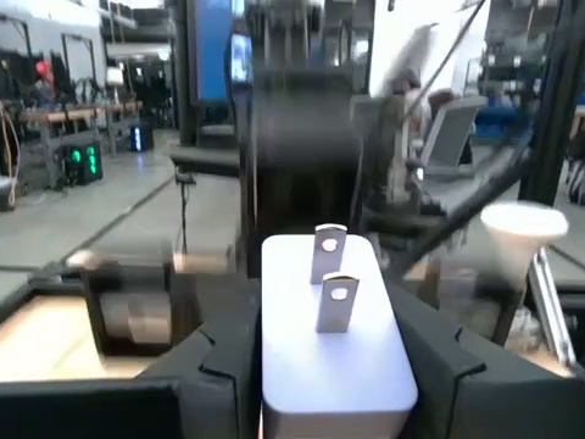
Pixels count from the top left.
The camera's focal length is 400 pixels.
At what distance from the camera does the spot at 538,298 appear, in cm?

It's 53.1 cm away.

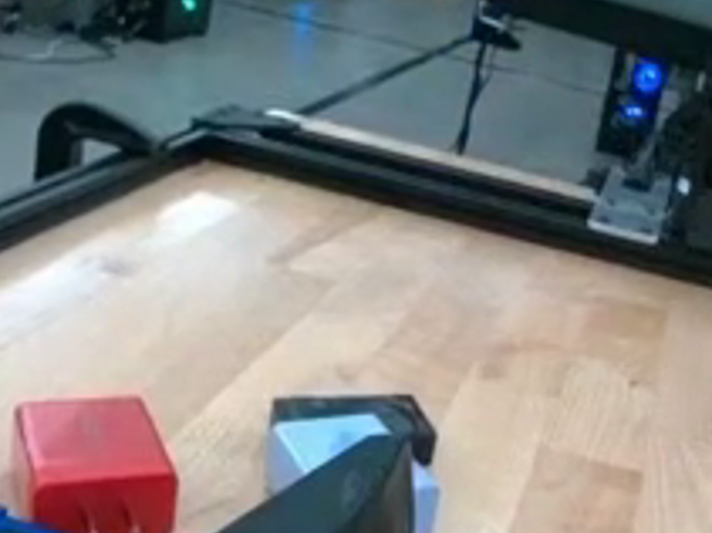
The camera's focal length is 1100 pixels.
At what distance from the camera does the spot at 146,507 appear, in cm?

It's 39.0 cm away.

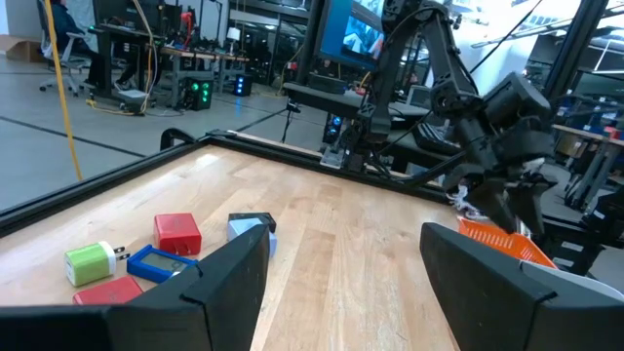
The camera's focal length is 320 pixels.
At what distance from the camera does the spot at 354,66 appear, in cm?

It's 124.0 cm away.

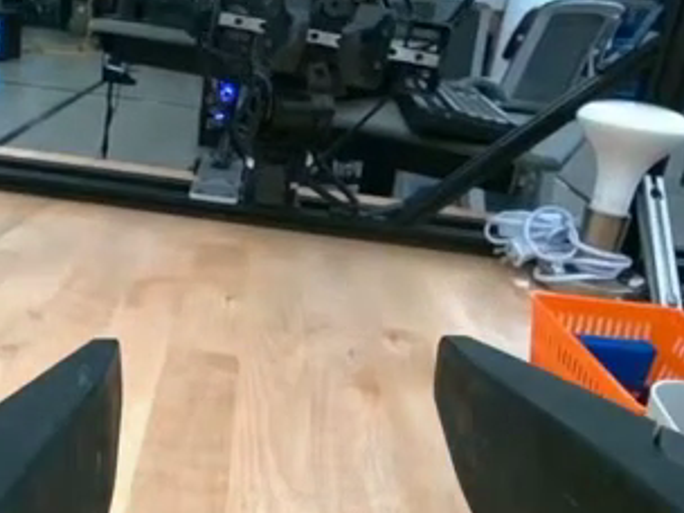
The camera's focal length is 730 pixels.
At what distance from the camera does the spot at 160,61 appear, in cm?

It's 117.3 cm away.

